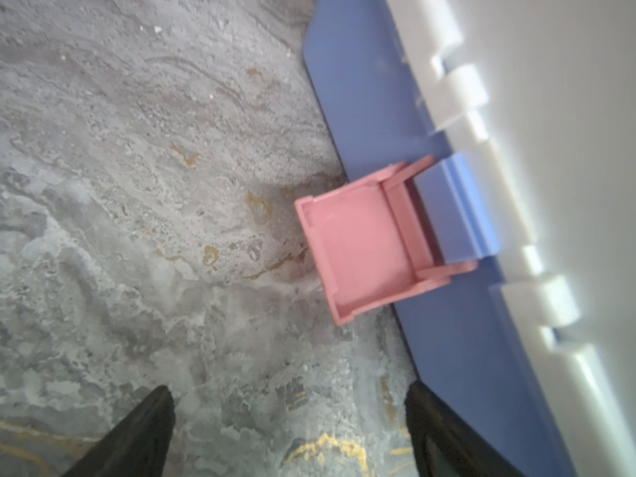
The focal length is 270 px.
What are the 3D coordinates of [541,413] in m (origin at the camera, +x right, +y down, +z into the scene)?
(0.072, 0.053, 0.094)

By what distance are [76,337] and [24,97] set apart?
100 millimetres

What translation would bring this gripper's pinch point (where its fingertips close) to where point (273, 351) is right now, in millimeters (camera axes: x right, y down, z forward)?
(-11, -3, 33)

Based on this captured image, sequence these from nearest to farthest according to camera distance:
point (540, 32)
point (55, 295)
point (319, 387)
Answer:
point (540, 32) → point (55, 295) → point (319, 387)

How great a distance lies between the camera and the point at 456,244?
0.306ft

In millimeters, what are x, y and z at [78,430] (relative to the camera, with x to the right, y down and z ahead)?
(-91, 68, 90)

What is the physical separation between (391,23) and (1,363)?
0.18 m

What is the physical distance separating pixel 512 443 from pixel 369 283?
7.8 cm

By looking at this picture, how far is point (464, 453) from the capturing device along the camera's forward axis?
0.219 ft

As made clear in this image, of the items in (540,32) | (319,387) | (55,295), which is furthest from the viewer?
(319,387)

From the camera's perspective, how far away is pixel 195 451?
0.341 feet

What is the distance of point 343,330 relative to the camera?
14.2 centimetres

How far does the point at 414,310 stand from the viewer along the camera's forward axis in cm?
13.8

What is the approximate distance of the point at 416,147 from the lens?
108mm

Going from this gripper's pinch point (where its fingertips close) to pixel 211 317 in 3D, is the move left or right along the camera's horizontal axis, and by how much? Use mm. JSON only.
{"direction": "left", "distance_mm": 38}

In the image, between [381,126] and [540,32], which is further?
[381,126]

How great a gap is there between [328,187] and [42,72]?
0.14m

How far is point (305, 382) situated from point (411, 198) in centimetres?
9.2

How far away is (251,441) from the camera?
0.372 ft

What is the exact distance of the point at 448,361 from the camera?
0.419 feet

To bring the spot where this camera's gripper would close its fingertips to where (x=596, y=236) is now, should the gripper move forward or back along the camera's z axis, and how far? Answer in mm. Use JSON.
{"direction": "back", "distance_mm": 17}

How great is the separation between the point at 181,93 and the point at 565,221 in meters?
0.16

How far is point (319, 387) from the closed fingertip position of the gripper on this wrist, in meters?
0.04

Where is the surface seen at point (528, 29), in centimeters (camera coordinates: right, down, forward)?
(5.2, -4.9, 7.5)

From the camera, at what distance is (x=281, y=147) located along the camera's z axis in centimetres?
14.9

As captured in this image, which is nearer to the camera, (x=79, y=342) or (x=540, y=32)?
(x=540, y=32)
